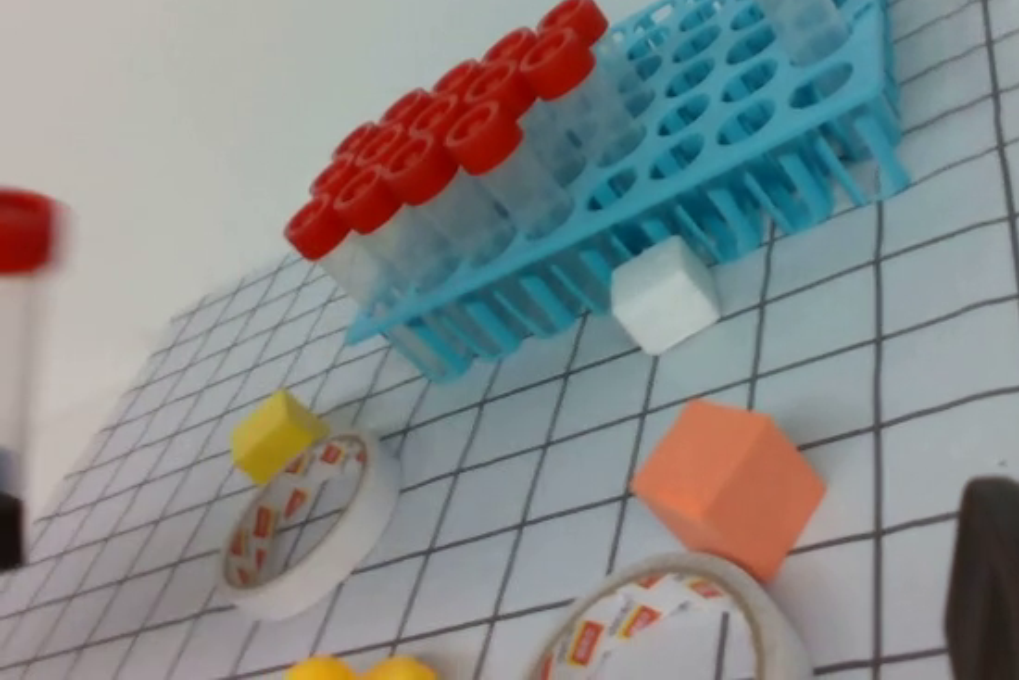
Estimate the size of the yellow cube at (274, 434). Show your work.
True size ≈ 4.0 cm
Edge pixels: (238, 463), (307, 408)
Size in pixels = √((307 − 238)² + (463 − 408)²) = 88 px
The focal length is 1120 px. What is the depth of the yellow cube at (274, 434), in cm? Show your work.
Distance = focal length × true size / size in pixels = 1120 × 4.0 / 88 = 50.9 cm
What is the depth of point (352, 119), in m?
0.726
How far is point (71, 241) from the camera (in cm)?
84.4
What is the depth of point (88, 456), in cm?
74.5
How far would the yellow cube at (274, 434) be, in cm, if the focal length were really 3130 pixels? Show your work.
Distance = focal length × true size / size in pixels = 3130 × 4.0 / 88 = 142.3 cm
